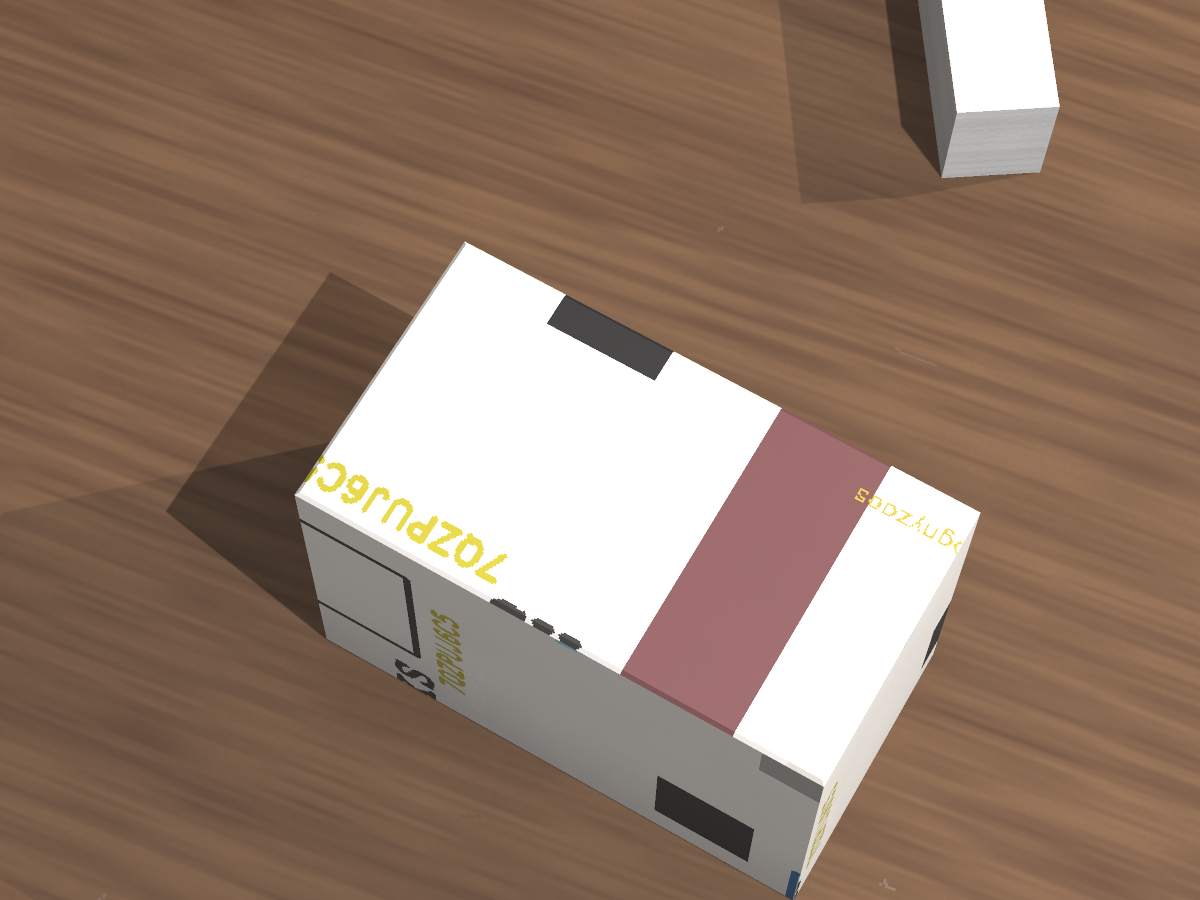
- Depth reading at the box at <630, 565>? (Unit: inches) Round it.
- 22 inches
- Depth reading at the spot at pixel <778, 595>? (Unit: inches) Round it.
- 22 inches
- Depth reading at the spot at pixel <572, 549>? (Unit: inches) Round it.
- 22 inches
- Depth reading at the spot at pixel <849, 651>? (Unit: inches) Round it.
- 22 inches
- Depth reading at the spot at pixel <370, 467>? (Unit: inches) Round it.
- 23 inches
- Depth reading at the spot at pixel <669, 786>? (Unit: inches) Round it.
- 24 inches
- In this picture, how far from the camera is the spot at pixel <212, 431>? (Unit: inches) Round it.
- 26 inches
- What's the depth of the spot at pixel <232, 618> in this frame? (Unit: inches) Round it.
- 26 inches
